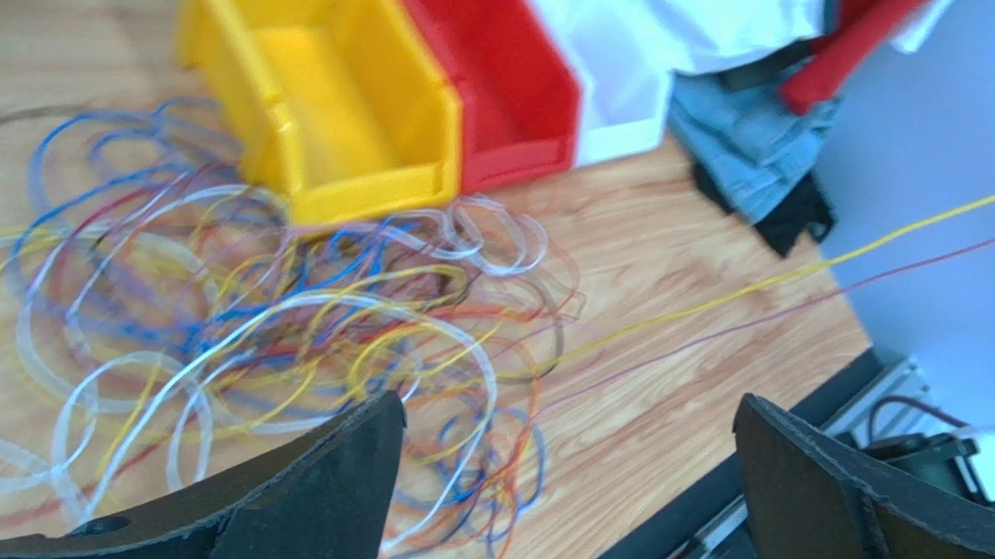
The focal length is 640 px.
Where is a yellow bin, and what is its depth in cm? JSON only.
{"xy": [302, 42], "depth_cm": 45.2}
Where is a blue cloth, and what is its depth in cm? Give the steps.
Pixel: (752, 142)
Opposite edges: (700, 75), (806, 173)
Span in the image = √((806 - 700)² + (173 - 75)²) = 144 px
Physical span ≈ 16.2 cm
Distance = focal length × physical span / span in the image = 640 × 16.2 / 144 = 72.0 cm
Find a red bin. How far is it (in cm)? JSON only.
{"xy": [498, 57], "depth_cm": 52.9}
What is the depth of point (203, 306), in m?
0.355
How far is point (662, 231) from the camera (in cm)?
61.1
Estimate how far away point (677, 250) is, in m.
0.615
